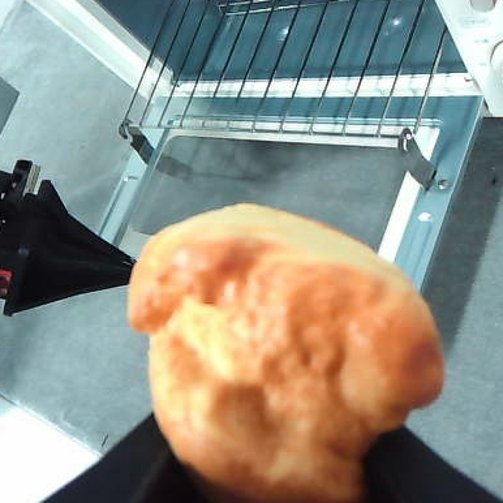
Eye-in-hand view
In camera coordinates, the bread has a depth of 8 cm.
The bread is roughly 4 cm across.
